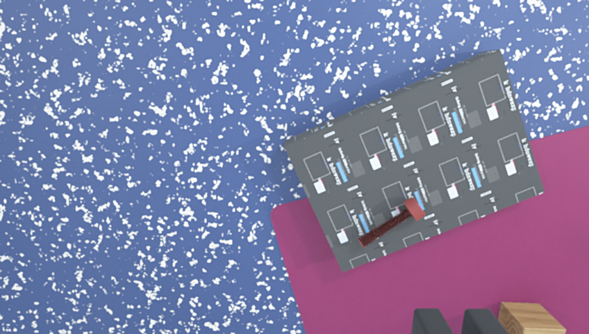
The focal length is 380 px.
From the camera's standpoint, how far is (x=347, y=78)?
13.04 inches

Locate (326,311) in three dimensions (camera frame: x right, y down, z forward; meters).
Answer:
(0.033, 0.147, 0.385)

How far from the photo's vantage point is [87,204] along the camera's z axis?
1.188 feet

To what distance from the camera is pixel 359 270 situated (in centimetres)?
37.4

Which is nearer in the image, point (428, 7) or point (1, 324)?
point (428, 7)

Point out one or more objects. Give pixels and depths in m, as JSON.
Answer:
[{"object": "book", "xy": [420, 156], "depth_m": 0.319}, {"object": "block", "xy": [528, 319], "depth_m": 0.353}, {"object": "bolt", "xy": [394, 222], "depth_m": 0.321}]

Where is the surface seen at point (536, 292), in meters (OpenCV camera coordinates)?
(0.241, 0.125, 0.377)

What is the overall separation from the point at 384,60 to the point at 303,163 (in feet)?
0.371

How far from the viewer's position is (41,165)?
35.4 cm

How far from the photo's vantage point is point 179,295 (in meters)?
0.385

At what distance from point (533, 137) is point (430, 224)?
0.123 meters

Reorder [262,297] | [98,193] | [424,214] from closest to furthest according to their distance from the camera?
[424,214] < [98,193] < [262,297]

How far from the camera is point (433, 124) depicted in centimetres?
31.3

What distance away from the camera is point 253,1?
31.7 centimetres

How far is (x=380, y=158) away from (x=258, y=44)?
14.3 centimetres

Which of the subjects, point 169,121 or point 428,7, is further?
point 169,121

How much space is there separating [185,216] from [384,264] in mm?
199

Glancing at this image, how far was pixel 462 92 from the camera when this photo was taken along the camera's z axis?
0.306 m
